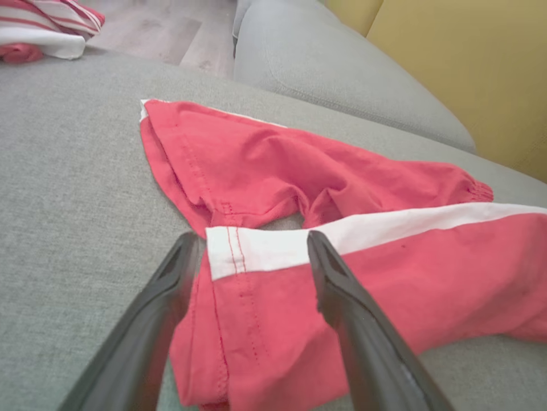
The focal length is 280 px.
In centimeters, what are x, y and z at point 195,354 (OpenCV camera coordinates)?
(-3.1, 6.0, 10.8)

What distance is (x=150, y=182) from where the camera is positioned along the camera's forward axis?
0.574 ft

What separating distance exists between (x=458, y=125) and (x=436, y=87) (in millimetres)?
294

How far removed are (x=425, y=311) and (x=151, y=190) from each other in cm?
16.3

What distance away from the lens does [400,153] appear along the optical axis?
0.333 m

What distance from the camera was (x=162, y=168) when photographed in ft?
0.596

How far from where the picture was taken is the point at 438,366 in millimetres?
157

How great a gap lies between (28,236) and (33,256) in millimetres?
13

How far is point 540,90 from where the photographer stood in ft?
2.125

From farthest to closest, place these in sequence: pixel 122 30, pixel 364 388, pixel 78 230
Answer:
pixel 122 30 → pixel 78 230 → pixel 364 388

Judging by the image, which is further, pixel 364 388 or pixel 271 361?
pixel 271 361

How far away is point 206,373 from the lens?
104 millimetres

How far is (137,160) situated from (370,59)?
32.82 inches

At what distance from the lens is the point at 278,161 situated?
0.205m

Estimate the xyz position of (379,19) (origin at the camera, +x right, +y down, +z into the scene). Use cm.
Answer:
(50.5, -89.0, 138.5)

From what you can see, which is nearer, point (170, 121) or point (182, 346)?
point (182, 346)

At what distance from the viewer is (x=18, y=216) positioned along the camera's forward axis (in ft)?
0.432

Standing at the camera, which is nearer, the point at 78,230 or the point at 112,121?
the point at 78,230

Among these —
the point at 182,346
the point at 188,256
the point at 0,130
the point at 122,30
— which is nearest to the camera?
the point at 188,256

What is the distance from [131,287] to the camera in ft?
0.419

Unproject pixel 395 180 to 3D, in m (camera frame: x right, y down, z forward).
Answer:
(0.102, -0.021, 0.242)

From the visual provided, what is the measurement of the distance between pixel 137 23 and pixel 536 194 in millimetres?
1942

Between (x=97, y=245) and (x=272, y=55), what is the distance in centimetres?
63.5
